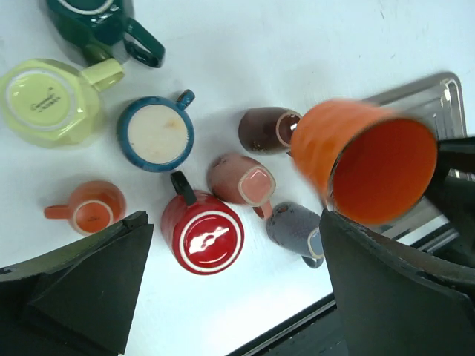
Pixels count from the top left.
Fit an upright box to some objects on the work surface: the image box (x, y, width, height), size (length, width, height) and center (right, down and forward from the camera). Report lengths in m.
red mug: [160, 171, 84, 104], [0.103, 0.078, 0.086], [-0.055, 0.054, 0.350] m
brown mug: [207, 153, 68, 66], [0.085, 0.057, 0.088], [0.009, 0.008, 0.369] m

